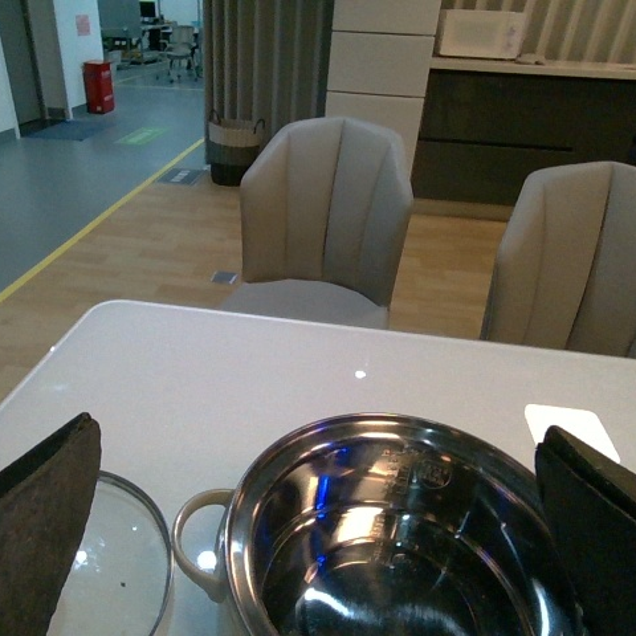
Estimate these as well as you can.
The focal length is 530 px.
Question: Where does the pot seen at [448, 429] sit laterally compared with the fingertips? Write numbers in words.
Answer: right: thirteen centimetres

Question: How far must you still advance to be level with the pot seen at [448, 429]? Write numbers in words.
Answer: twenty-three centimetres

